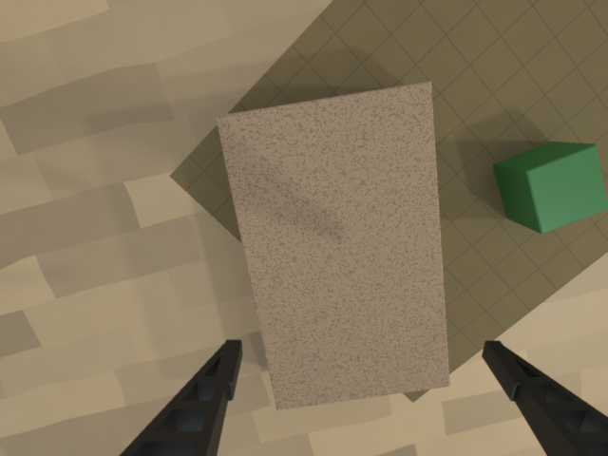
depth of the box at 342,242	193mm
the cube at 551,185 camera depth	188mm
the spot at pixel 191,201 depth (from camera)	224mm
distance camera to the spot at pixel 9,252	231mm
camera-to-spot at pixel 493,301 distance	243mm
range to the spot at pixel 477,376	258mm
spatial distance the cube at 551,185 to the spot at pixel 191,201	195mm
